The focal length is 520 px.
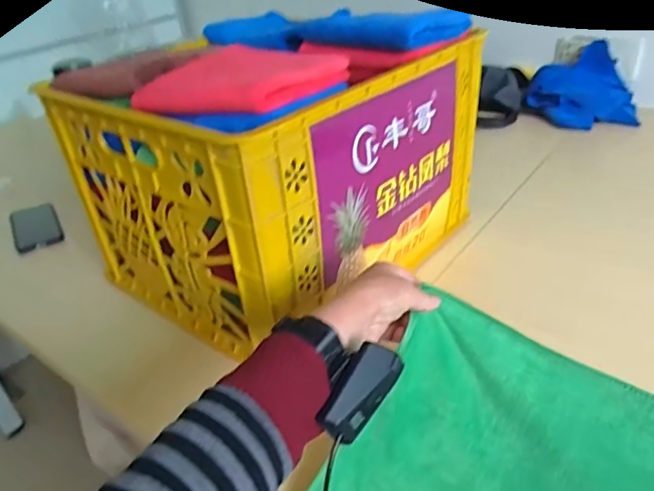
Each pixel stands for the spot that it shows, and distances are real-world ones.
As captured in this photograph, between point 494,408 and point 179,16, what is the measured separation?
7.895 ft

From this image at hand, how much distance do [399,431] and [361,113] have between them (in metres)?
0.316

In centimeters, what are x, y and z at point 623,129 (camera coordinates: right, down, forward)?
(66.3, -26.0, 117.1)

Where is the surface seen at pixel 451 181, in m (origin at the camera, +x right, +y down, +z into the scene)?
(0.185, -0.095, 0.779)

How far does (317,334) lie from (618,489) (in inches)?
10.78

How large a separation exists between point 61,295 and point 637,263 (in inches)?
40.65

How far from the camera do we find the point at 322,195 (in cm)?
53.4

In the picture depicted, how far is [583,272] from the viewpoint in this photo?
2.436 ft

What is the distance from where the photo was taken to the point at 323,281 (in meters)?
0.582

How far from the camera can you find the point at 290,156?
0.484m

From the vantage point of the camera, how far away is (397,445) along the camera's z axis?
459 millimetres

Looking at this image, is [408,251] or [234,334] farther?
[408,251]

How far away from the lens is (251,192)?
46.3cm

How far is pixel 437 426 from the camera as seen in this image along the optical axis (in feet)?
1.524

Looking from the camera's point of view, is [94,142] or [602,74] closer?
[94,142]

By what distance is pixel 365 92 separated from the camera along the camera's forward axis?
1.816 feet

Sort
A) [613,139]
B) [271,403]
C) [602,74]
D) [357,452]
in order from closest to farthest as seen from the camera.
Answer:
[271,403] < [357,452] < [613,139] < [602,74]

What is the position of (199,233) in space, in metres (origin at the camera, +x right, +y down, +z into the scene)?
(-0.136, -0.013, 0.556)

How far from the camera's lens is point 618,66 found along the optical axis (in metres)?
1.265

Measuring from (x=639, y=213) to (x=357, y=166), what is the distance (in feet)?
1.635

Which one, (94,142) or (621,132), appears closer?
(94,142)

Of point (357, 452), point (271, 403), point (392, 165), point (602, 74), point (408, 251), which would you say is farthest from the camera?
point (602, 74)

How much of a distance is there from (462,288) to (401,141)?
235 mm
